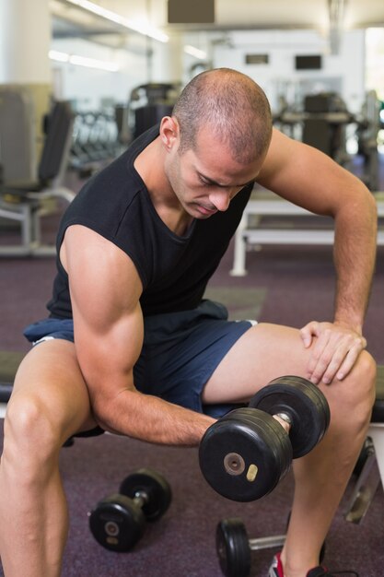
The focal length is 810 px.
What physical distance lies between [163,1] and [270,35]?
19.9ft

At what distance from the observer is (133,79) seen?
439 inches

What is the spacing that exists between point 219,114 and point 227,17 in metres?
7.16

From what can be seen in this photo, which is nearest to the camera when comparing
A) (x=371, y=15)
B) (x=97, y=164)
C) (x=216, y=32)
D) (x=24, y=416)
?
(x=24, y=416)

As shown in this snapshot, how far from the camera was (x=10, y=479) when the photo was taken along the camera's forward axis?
48.0 inches

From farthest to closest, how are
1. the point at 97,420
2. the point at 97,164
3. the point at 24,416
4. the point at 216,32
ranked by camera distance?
the point at 97,164 → the point at 216,32 → the point at 97,420 → the point at 24,416

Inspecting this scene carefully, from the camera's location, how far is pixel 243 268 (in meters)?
4.72

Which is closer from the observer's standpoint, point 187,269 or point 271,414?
point 271,414

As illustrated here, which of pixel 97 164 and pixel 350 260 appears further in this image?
pixel 97 164

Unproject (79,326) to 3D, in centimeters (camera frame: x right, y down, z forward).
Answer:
(-19, 6, 136)

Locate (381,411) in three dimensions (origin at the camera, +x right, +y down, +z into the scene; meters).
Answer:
(0.34, 0.22, 1.46)

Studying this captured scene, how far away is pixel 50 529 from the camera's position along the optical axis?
4.10 feet

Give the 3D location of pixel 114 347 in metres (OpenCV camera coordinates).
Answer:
(-0.13, 0.10, 1.34)

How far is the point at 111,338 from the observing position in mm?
1341

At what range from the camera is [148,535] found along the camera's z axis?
5.95 ft

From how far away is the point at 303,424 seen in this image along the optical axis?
126 centimetres

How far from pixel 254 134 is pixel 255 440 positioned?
1.53 ft

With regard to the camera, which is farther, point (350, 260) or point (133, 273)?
point (350, 260)

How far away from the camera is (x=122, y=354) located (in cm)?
135

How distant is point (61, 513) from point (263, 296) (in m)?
2.87

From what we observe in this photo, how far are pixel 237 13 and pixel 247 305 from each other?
499 cm

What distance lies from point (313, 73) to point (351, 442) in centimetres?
910

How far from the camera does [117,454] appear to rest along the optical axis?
7.36 ft
